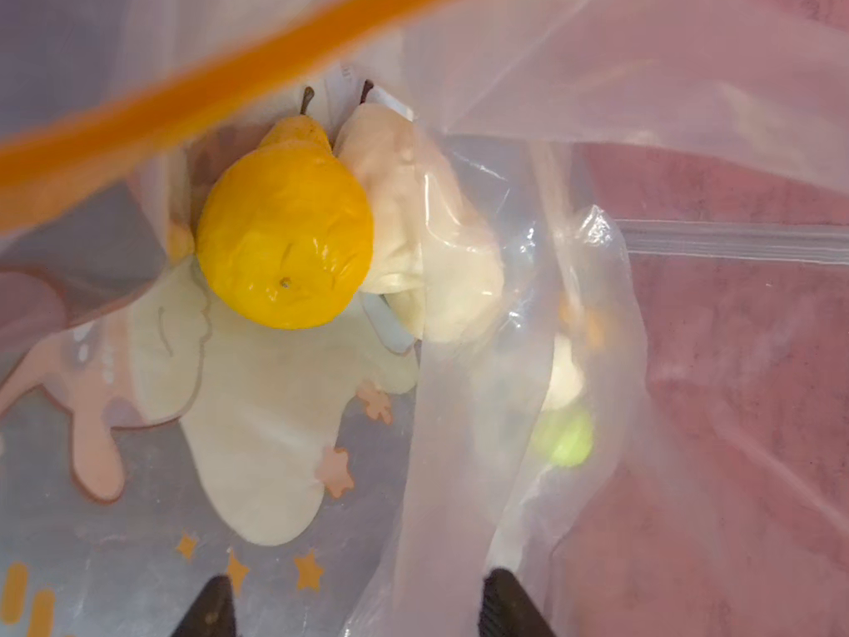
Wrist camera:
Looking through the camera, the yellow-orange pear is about 208 mm away.
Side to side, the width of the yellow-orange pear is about 69 mm.
